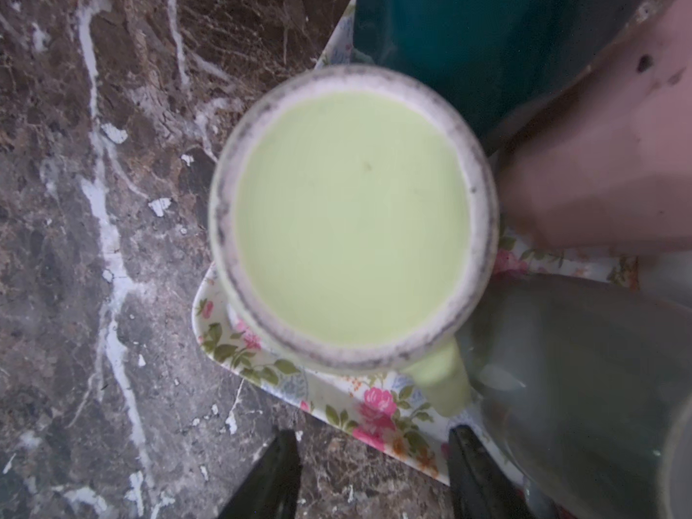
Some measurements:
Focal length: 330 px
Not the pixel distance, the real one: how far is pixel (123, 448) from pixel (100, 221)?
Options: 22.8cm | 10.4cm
10.4cm
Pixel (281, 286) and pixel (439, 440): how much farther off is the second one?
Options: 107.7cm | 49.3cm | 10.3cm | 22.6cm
10.3cm
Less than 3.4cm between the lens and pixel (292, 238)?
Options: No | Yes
No
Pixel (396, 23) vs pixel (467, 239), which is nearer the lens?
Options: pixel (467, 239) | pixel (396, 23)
pixel (467, 239)
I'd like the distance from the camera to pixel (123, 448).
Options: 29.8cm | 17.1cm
17.1cm
